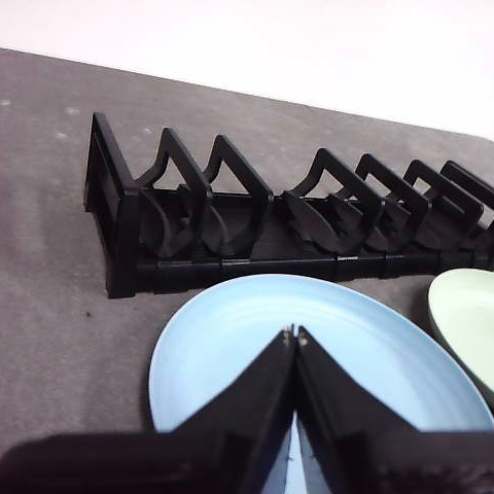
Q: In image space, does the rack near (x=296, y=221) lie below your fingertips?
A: nope
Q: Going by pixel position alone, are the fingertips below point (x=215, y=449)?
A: nope
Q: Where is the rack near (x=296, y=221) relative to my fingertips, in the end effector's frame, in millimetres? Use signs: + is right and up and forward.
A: [+3, -59, +305]
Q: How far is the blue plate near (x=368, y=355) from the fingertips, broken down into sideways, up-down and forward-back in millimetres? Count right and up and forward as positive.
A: [+53, -115, +168]
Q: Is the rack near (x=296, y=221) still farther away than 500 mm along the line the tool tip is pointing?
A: nope
